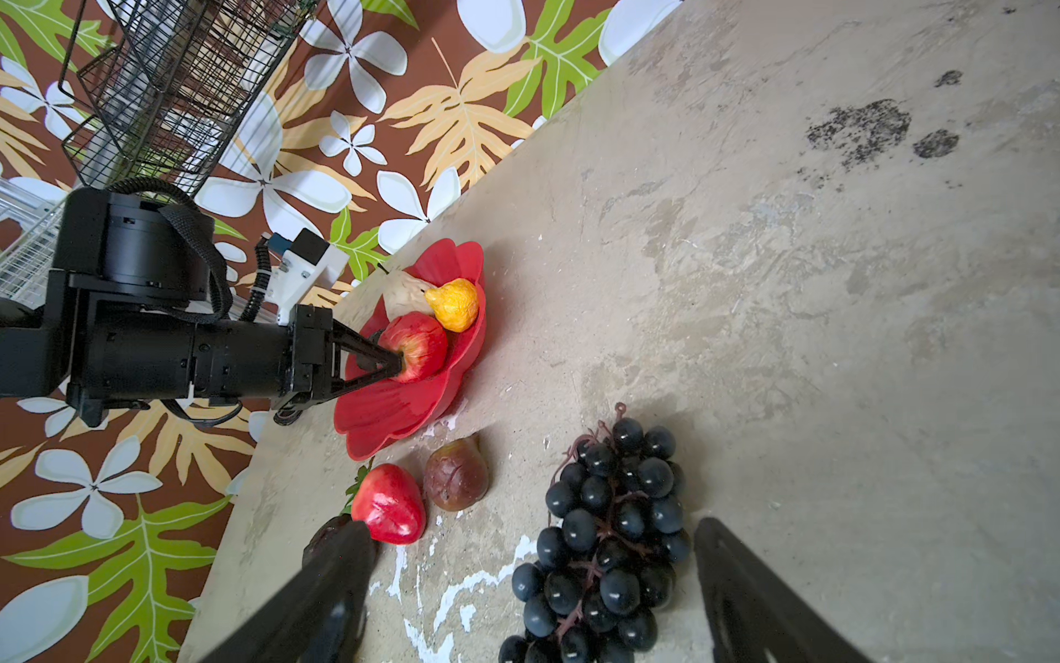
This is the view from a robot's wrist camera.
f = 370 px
- The brown fruit seen at (x=454, y=473): how wide? Round it. Don't use digits.
- five centimetres
- Which is at a greater distance from the camera, the red apple seen at (x=414, y=337) or the dark round fruit seen at (x=653, y=471)?
- the red apple
